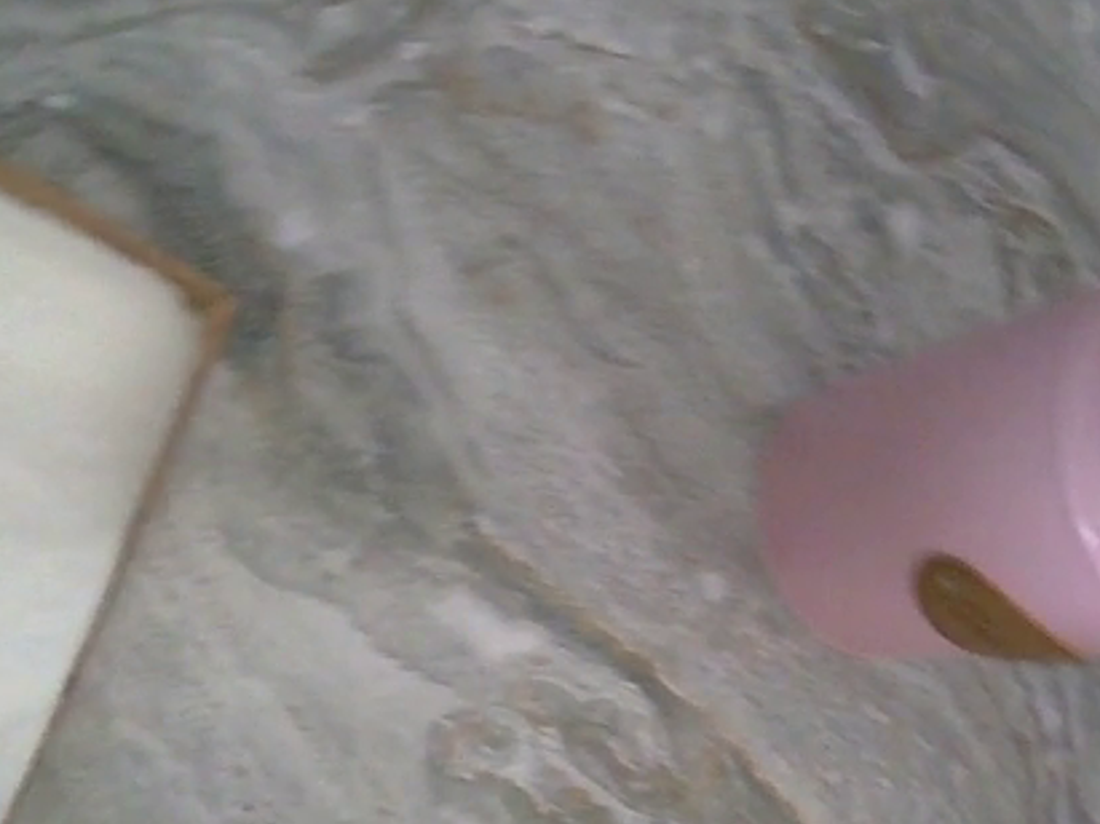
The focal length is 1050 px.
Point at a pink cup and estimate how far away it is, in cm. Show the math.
Location: (959, 498)
Endpoints: (952, 342), (1035, 655)
Apparent size = √((1035 − 952)² + (655 − 342)²) = 324 px
Physical size ≈ 9.3 cm
Distance = focal length × physical size ÷ apparent size = 1050 × 9.3 ÷ 324 = 30.1 cm
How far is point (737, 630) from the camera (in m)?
0.365
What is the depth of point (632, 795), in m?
0.343
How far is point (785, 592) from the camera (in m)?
0.371
